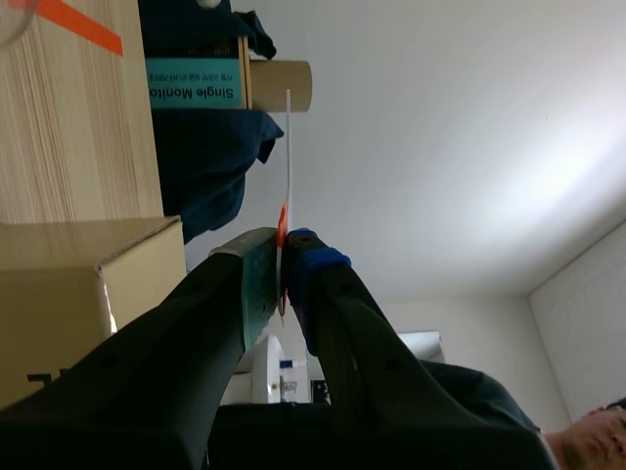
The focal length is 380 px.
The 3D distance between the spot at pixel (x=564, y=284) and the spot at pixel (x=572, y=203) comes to 2.3 feet.
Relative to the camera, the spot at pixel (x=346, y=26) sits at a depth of 3.0 feet.
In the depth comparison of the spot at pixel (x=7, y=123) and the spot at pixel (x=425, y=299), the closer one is the spot at pixel (x=7, y=123).
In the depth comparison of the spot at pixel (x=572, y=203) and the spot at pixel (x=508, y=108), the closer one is the spot at pixel (x=508, y=108).
